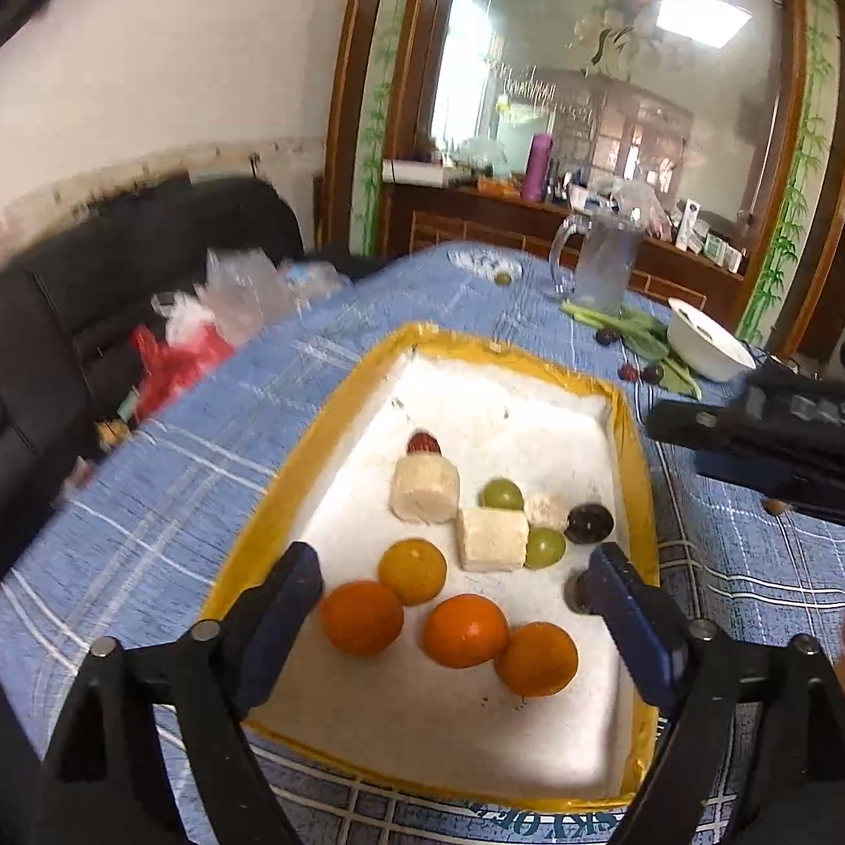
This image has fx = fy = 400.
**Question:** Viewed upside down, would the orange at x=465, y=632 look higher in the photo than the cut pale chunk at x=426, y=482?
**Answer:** Yes

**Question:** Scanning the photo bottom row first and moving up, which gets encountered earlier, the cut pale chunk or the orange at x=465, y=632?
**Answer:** The orange

